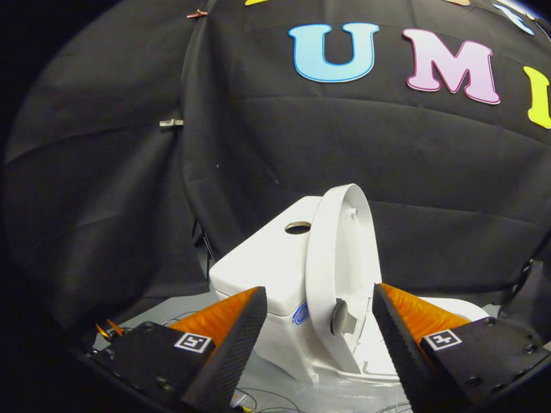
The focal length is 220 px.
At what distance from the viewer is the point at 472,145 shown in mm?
495

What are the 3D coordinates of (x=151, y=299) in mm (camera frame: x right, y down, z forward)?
(-731, 580, 975)

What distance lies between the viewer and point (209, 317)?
11.2cm

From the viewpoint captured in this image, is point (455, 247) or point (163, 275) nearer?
point (455, 247)

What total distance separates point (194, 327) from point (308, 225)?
330 millimetres

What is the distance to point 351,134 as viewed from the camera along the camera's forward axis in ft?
2.270

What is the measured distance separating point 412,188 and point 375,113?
338mm

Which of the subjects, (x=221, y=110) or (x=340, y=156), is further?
(x=221, y=110)

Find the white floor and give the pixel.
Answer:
(316, 400)

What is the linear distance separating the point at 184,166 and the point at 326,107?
0.753m

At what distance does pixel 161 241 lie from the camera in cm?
106.3

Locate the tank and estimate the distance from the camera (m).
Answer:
(266, 263), 0.303 m

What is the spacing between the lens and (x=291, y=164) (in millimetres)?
843

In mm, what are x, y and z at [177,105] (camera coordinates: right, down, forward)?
(-520, -559, 913)

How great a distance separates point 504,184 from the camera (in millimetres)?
470

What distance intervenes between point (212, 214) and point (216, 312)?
1091mm

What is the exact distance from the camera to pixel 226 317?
11.3 centimetres

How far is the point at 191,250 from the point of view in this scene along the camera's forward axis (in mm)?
1218

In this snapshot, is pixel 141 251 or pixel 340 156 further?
pixel 141 251
